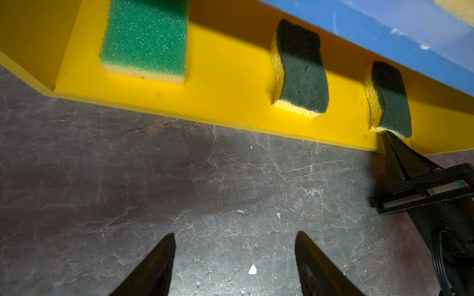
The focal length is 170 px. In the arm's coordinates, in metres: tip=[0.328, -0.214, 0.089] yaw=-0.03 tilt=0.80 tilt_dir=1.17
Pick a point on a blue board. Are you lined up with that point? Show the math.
Blue board: at (384, 30)
Going straight down, the gripper lands at: (207, 221)
Error right in the image ≈ 0.047 m
Error up in the image ≈ 0.090 m
Image right, in the arm's axes = (cos(yaw), sin(yaw)) = (cos(-0.03), sin(-0.03)) = (1.000, -0.030)
Image up, in the arm's axes = (-sin(yaw), cos(yaw)) = (0.030, 1.000)
Move = error right × image right + error up × image up = 0.047 × (1.000, -0.030) + 0.090 × (0.030, 1.000) = (0.050, 0.089) m
Goal = tip + move = (0.328, -0.214) + (0.050, 0.089) = (0.378, -0.125) m
Distance to move = √(0.050² + 0.089²) = 0.102 m
Lined up (within 0.02 m)? 0.102 ≥ 0.02, so no
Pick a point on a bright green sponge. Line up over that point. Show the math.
Bright green sponge: at (146, 38)
Going straight down, the gripper lands at: (207, 221)
Error right in the image ≈ -0.068 m
Error up in the image ≈ 0.151 m
Image right, in the arm's axes = (cos(yaw), sin(yaw)) = (cos(-0.03), sin(-0.03)) = (1.000, -0.030)
Image up, in the arm's axes = (-sin(yaw), cos(yaw)) = (0.030, 1.000)
Move = error right × image right + error up × image up = -0.068 × (1.000, -0.030) + 0.151 × (0.030, 1.000) = (-0.063, 0.153) m
Goal = tip + move = (0.328, -0.214) + (-0.063, 0.153) = (0.265, -0.061) m
Distance to move = √((-0.063)² + 0.153²) = 0.165 m
Already lined up (within 0.02 m)? 0.165 ≥ 0.02, so no
